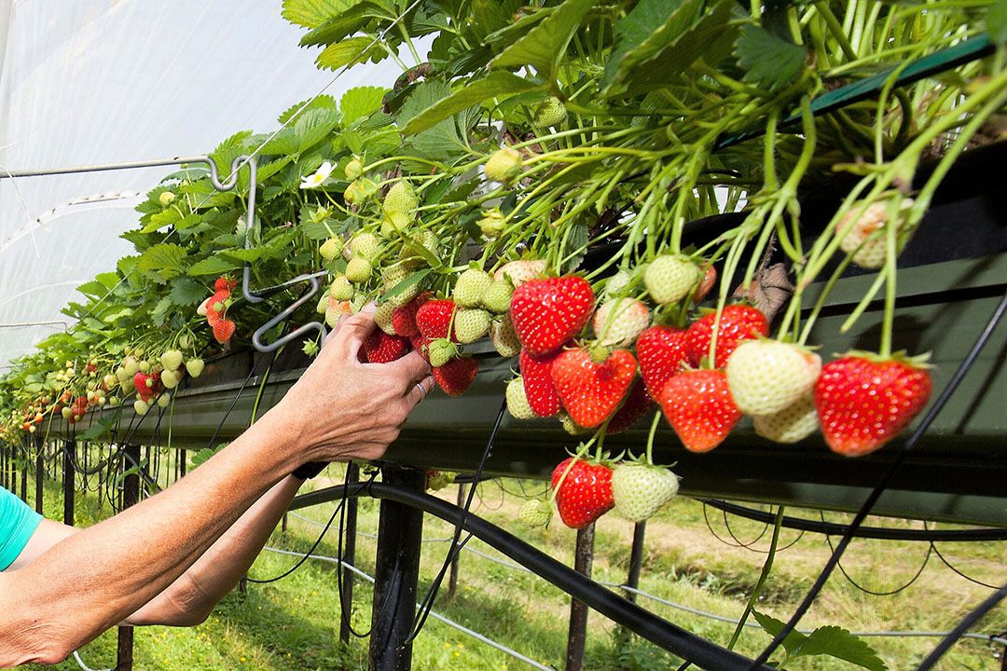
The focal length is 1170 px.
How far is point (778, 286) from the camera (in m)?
0.491
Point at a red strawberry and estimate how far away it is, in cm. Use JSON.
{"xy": [869, 401], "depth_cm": 40.1}
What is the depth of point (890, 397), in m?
0.401
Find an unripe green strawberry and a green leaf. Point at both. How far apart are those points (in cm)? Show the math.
Unripe green strawberry: pixel (770, 376), depth ~ 40.0 cm
Green leaf: pixel (470, 98), depth ~ 50.9 cm
Gap across the image ~ 15.8 cm
Depth gap = 50.9 - 40.0 = 10.9 cm
Total distance = sqrt(gap across the image**2 + depth gap**2) = sqrt(15.8**2 + 10.9**2) = 19.2 cm
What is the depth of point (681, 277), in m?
0.461
